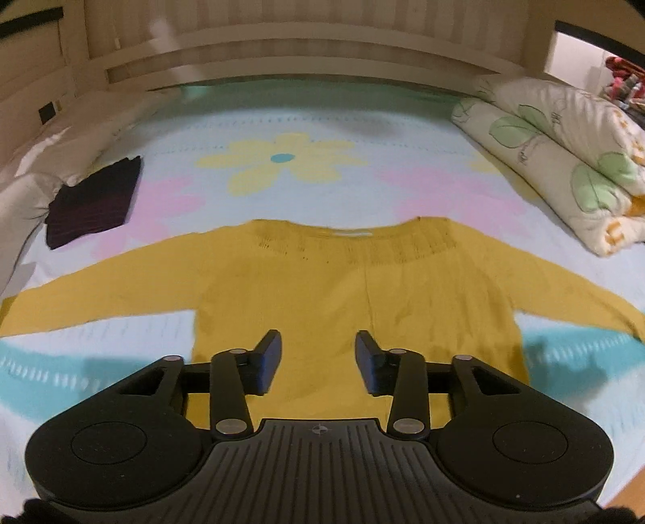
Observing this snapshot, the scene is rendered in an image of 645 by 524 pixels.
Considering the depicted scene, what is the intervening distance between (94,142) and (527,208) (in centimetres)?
104.3

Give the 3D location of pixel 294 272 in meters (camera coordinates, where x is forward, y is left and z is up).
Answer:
(0.366, 0.031, 0.002)

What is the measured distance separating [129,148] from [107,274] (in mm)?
467

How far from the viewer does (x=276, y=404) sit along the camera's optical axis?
256 millimetres

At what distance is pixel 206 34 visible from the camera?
0.75 m

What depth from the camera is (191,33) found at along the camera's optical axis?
2.399ft

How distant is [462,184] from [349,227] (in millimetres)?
284

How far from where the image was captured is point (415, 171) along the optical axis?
0.55m

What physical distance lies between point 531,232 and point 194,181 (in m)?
0.63

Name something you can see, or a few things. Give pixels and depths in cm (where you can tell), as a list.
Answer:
- rolled floral quilt (564, 161): 43.2 cm
- mustard-yellow knit sweater (347, 282): 35.6 cm
- bed sheet (282, 190): 49.4 cm
- folded dark garment (95, 202): 44.8 cm
- pillow (48, 149)
- wooden headboard (306, 53): 86.3 cm

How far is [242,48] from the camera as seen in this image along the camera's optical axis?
830 millimetres

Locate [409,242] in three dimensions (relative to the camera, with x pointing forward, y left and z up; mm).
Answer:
(403, -124, 43)

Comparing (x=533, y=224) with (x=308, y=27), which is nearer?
(x=533, y=224)

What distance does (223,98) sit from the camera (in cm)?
83.2

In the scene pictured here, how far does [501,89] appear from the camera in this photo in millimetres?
581

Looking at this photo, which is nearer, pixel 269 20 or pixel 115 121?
pixel 115 121

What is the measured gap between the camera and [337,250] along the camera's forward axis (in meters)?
0.39

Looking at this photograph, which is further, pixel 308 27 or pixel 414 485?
pixel 308 27
